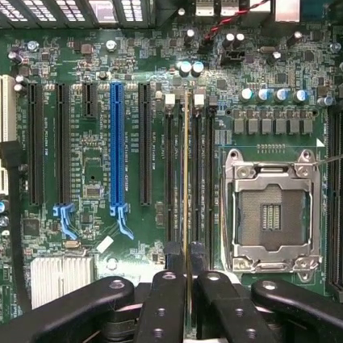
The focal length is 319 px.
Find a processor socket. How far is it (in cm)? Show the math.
Pixel: (270, 213)
Edge pixels: (272, 162), (272, 271)
Size in the image = 271 - 162 = 109 px
Physical size: about 8.2 cm
Depth = focal length * physical size / size in the image = 319 * 8.2 / 109 = 24.0 cm
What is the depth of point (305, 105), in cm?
24.1
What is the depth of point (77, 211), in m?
0.240
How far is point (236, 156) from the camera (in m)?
0.241
